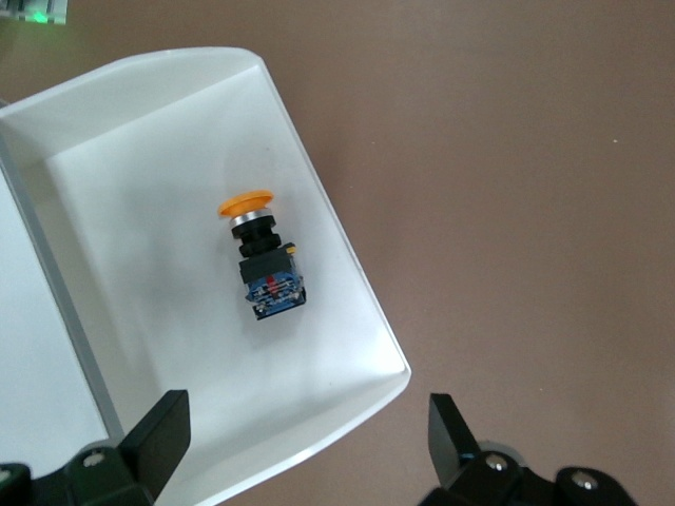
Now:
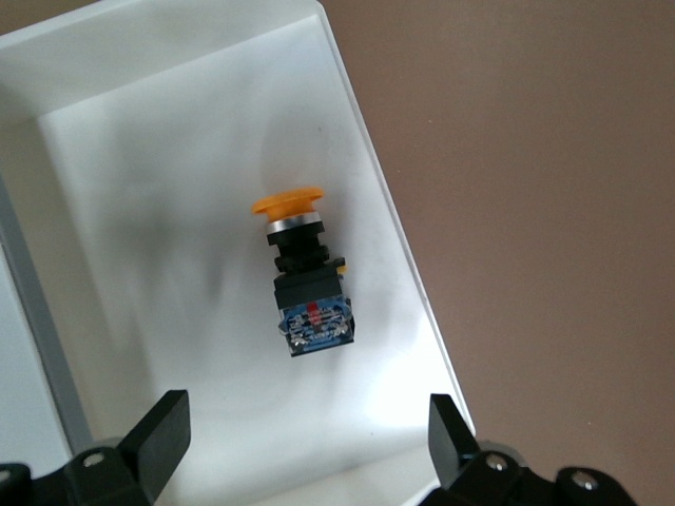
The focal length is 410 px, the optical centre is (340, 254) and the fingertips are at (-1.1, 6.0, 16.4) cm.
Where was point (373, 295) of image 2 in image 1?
[320, 271]
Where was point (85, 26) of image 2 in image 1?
[83, 88]
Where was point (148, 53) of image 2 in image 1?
[130, 103]
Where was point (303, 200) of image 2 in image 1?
[256, 200]
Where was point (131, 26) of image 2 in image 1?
[116, 85]
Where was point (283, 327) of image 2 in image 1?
[249, 298]
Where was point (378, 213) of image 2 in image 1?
[318, 209]
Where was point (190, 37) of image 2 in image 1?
[161, 90]
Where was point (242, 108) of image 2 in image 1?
[205, 138]
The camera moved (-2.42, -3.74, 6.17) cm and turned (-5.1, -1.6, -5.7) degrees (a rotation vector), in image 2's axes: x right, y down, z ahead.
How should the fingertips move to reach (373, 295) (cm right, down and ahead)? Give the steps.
In image 1: (320, 271)
Lens distortion: small
Corrected for the turn = (320, 271) rotated by (5.1, 1.6, 5.7) degrees = (332, 233)
Shift in y = 233 − 295 = -62 px
Pixels from centre = 233 − 254 = -21 px
Depth = (focal length × move down − pixels from centre × move ahead) ÷ shift = (410 × (-3.74) − (-21) × 6.17) ÷ (-62) = (-1533.4 − (-129.57)) ÷ (-62) = -1403.83 ÷ (-62) = 22.6 cm
Right of the camera = (x − centre x) × depth ÷ focal length = (373 − 340) × 22.6 ÷ 410 = 1.8 cm
Down from the camera = (y − centre y) × depth ÷ focal length = (295 − 254) × 22.6 ÷ 410 = 2.3 cm
Offset = (right, down, depth) − fingertips = (1.8, 2.3, 22.6) − (-1.1, 6.0, 16.4) = (2.9, -3.7, 6.2) cm
Between the fingers? no
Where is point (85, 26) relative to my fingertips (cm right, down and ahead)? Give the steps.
In image 1: (83, 88)
Lens distortion: small
Corrected for the turn = (83, 88) rotated by (5.1, 1.6, 5.7) degrees = (108, 22)
Shift in x = 108 − 85 = 23 px
Pixels from centre = 108 − 340 = -232 px
Depth = (focal length × move right − pixels from centre × move ahead) ÷ shift = (410 × (-2.42) − (-232) × 6.17) ÷ 23 = (-992.2 − (-1431.44)) ÷ 23 = 439.24 ÷ 23 = 19.1 cm
Right of the camera ≈ -12.0 cm
Down from the camera ≈ -10.8 cm
Offset = (right, down, depth) − fingertips = (-12.0, -10.8, 19.1) − (-1.1, 6.0, 16.4) = (-10.9, -16.8, 2.7) cm
Between the fingers? no
